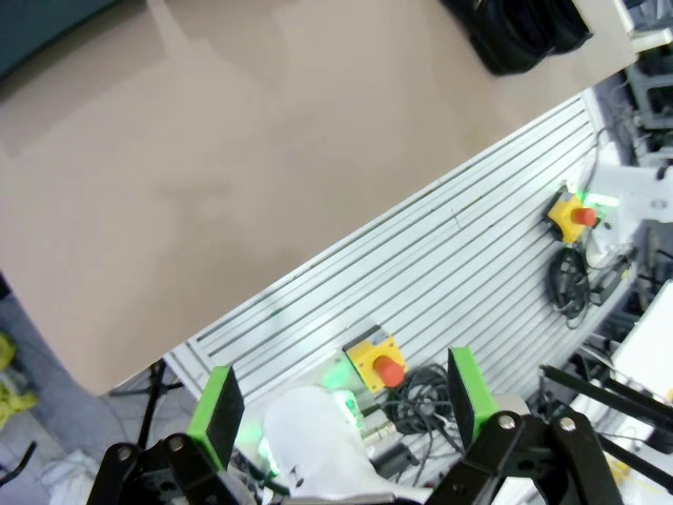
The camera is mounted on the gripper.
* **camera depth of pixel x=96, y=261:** 358 mm
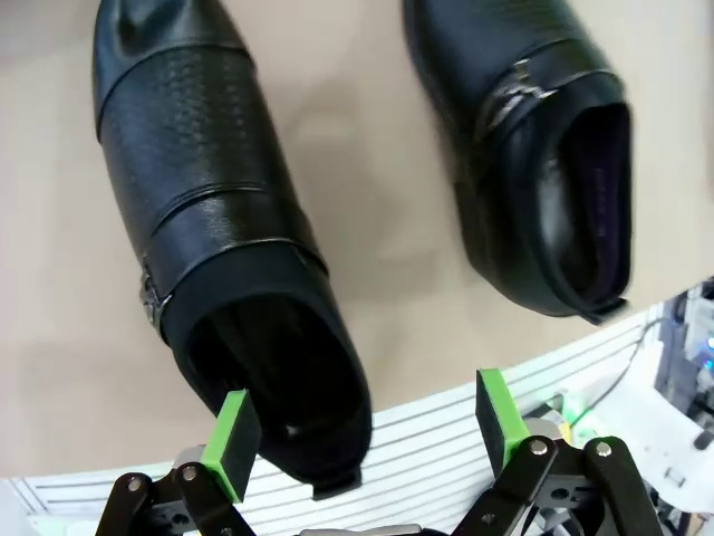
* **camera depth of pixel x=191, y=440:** 247 mm
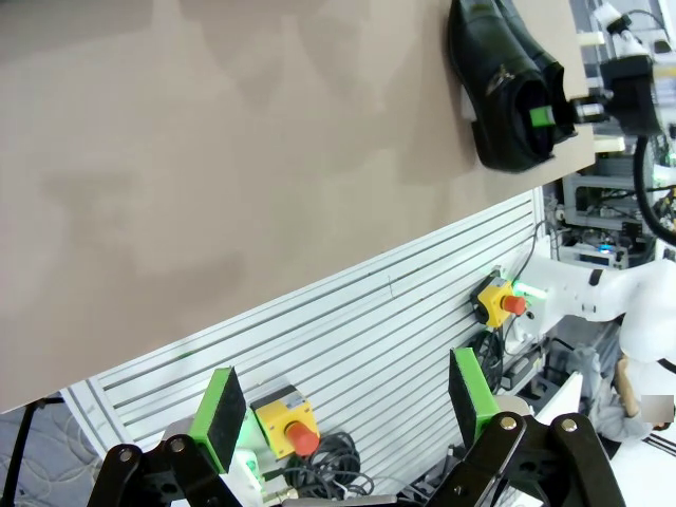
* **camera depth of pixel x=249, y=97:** 328 mm
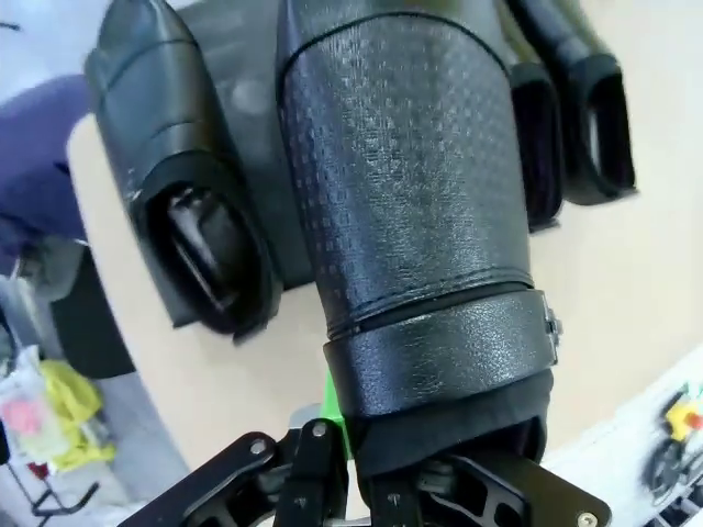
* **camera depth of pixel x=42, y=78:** 1096 mm
